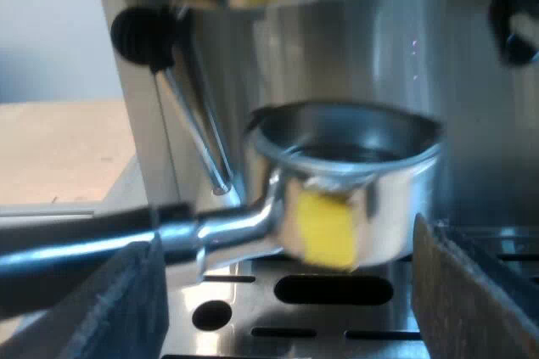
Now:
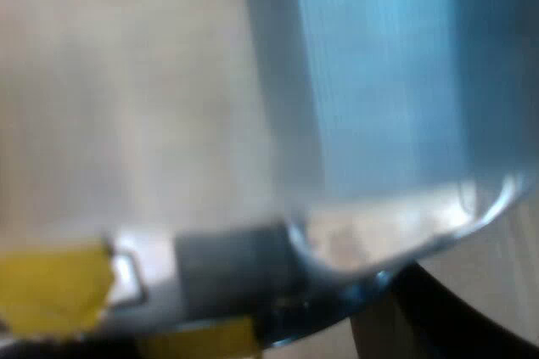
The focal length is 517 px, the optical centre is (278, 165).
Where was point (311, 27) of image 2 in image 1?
out of view
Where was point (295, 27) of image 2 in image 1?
out of view
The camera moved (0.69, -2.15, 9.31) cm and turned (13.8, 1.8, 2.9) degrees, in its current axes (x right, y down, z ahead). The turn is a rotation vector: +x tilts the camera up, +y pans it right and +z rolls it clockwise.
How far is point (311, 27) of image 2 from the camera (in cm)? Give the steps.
In image 1: out of view, so can't triangulate
Depth ~ 16.1 cm
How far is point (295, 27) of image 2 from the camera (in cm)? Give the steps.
In image 1: out of view, so can't triangulate
Depth ~ 16.1 cm
